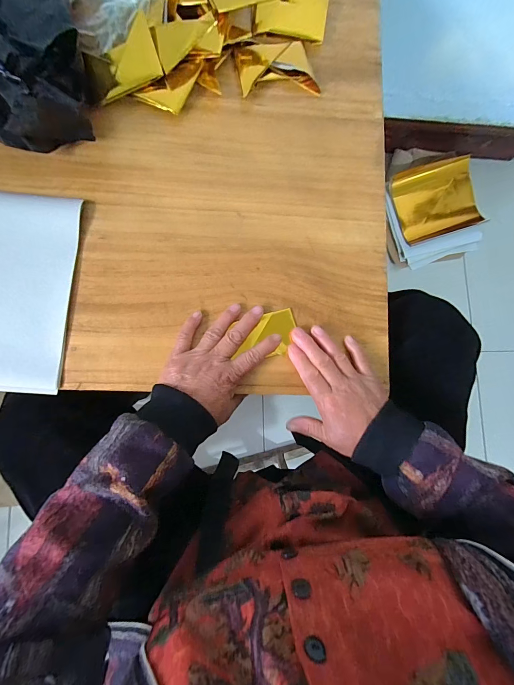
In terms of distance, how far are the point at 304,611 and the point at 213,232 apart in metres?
0.357

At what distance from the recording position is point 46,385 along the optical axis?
1.120 ft

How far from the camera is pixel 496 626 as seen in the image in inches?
6.54

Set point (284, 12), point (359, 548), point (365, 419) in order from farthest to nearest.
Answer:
point (284, 12) > point (365, 419) > point (359, 548)

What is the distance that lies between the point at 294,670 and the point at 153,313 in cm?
31.5

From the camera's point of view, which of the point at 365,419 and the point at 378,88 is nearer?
the point at 365,419

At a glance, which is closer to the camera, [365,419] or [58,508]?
[58,508]

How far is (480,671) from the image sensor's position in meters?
0.156

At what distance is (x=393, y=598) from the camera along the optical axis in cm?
19.1

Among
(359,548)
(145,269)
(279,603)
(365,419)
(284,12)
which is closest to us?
(279,603)

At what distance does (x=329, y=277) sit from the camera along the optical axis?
38.7 cm

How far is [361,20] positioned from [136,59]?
0.989ft

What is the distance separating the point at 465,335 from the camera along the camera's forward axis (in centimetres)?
41.5

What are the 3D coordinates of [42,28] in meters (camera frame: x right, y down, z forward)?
(-0.215, -0.314, 0.320)

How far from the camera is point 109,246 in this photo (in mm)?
370

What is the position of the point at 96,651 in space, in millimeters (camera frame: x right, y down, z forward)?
(-115, 221, 228)

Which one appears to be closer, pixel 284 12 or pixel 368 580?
pixel 368 580

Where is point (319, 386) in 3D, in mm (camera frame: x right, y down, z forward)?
(68, 48, 345)

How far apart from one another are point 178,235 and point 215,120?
0.156 meters

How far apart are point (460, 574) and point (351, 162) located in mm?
429

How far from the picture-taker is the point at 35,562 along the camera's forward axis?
223 mm

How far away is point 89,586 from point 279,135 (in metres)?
0.496

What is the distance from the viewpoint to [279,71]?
40.7 cm
